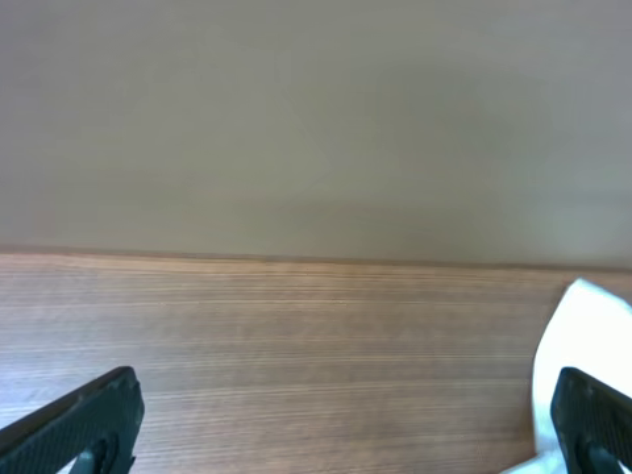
(1) Roughly how far is point (569, 440) from point (612, 33) in the actual scene, in inches? Number only.
Solution: 6.0
(2) What's the distance from my viewpoint to point (612, 33), in inches? Number only.
Solution: 6.1
(3) Which one's nearer, point (582, 219) or point (448, 319)?
Solution: point (582, 219)
(4) Distance of point (190, 183) from camera < 4.6in? Reply YES or NO.
Solution: NO
